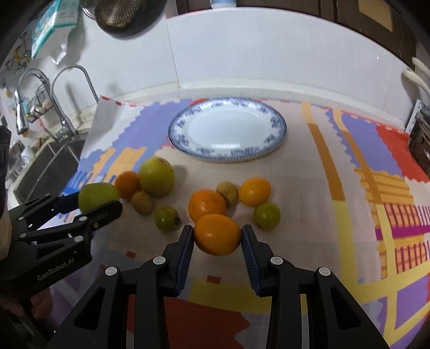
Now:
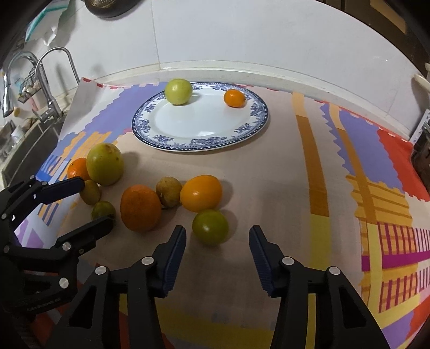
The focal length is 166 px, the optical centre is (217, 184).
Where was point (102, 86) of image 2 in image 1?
[121, 104]
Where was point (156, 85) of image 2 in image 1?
[177, 102]
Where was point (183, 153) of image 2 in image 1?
[228, 162]
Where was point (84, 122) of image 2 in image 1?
[109, 139]
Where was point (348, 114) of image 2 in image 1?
[349, 117]
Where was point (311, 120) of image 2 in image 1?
[319, 126]
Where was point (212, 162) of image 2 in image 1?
[252, 167]
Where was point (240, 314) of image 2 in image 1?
hidden
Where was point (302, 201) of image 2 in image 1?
[324, 191]
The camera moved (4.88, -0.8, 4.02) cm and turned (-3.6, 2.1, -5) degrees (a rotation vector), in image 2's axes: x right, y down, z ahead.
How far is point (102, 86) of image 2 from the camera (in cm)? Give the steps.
Same point in image 1: (121, 104)
Lens distortion: too large to triangulate
Depth by eye ≈ 32.8 cm
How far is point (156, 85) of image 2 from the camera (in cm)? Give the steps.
Same point in image 1: (177, 102)
Lens distortion: too large to triangulate
Depth by eye ≈ 32.9 cm
